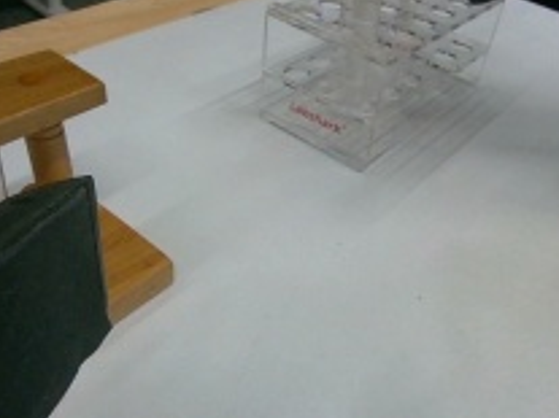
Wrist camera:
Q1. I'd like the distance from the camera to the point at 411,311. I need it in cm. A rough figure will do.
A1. 26 cm

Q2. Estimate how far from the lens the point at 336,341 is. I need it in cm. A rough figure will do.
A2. 24 cm

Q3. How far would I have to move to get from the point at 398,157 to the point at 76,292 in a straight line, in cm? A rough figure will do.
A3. 28 cm

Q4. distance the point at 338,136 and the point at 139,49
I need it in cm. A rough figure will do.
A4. 17 cm

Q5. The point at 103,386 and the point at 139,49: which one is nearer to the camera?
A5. the point at 103,386

